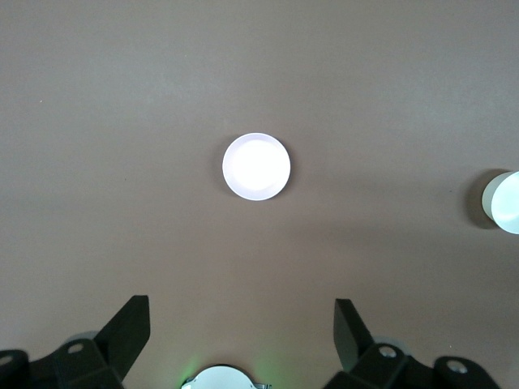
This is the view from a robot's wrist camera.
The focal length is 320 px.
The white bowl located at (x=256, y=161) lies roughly 44.3 cm from the fingertips.
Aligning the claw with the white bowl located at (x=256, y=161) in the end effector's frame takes 0.1 cm to the left and 9.3 cm up.
